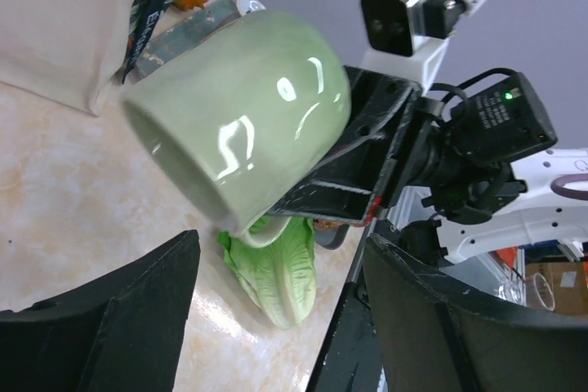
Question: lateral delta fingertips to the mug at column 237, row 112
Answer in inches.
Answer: Approximately 0.6 in to the left.

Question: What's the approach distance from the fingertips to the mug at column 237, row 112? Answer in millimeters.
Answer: Approx. 31 mm.

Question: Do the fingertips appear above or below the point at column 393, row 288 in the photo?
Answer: The fingertips appear above the point at column 393, row 288 in the photo.

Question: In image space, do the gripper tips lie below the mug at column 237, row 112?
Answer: Yes.

